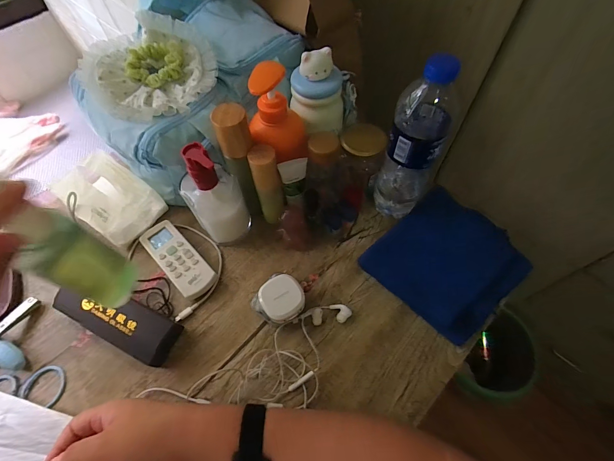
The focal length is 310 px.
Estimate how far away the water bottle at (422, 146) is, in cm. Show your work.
Opposite edges: (445, 53), (390, 216)
Physical span ≈ 21.8 cm
Span in pixels = √((445 − 390)² + (216 − 53)²) = 172 px
Depth = focal length × physical span / span in pixels = 310 × 21.8 / 172 = 39.3 cm
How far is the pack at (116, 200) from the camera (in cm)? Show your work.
Opposite edges: (72, 168), (145, 230)
Physical span ≈ 14.3 cm
Span in pixels = √((145 − 72)² + (230 − 168)²) = 96 px
Depth = focal length × physical span / span in pixels = 310 × 14.3 / 96 = 46.2 cm
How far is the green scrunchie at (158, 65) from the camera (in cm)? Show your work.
Opposite edges: (125, 65), (185, 65)
Physical span ≈ 7.2 cm
Span in pixels = 185 − 125 = 60 px
Depth = focal length × physical span / span in pixels = 310 × 7.2 / 60 = 37.2 cm
